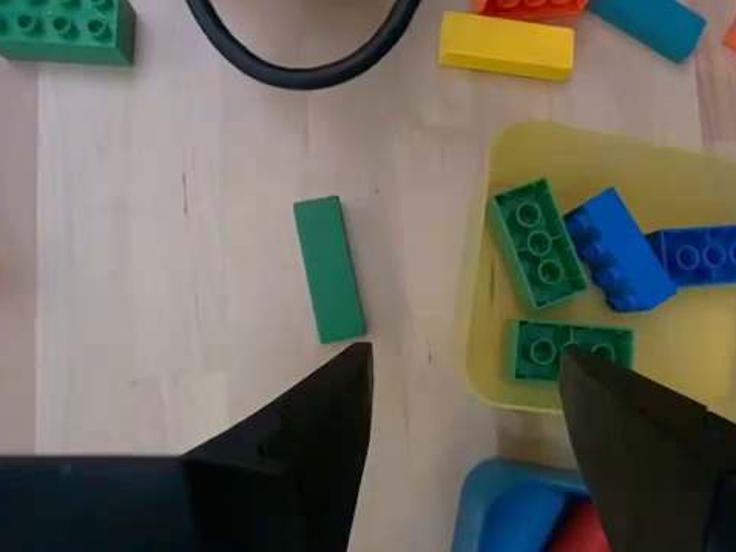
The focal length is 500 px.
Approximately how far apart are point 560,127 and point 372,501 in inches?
8.13

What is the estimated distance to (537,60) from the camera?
27.1 centimetres

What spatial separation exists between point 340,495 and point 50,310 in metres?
0.248

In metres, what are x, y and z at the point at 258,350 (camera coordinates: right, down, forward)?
(-0.057, 0.040, 0.268)

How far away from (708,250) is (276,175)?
0.238 metres

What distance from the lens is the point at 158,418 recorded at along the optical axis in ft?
0.864

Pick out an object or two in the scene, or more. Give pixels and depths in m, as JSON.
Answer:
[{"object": "flat green bar", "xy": [329, 267], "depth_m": 0.259}]

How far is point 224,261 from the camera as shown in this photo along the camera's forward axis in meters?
0.272

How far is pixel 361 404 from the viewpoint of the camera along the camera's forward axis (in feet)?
0.286

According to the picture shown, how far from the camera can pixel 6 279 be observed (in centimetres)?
26.9

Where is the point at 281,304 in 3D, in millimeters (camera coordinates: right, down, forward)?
(-45, 15, 271)

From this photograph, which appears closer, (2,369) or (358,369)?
(358,369)

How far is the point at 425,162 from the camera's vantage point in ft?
0.920

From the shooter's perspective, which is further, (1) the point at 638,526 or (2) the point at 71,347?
(2) the point at 71,347

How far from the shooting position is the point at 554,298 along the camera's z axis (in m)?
0.251

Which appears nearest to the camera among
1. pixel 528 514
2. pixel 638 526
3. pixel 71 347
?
pixel 638 526

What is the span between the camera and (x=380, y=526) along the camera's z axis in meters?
0.259

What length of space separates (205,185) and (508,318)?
179 mm
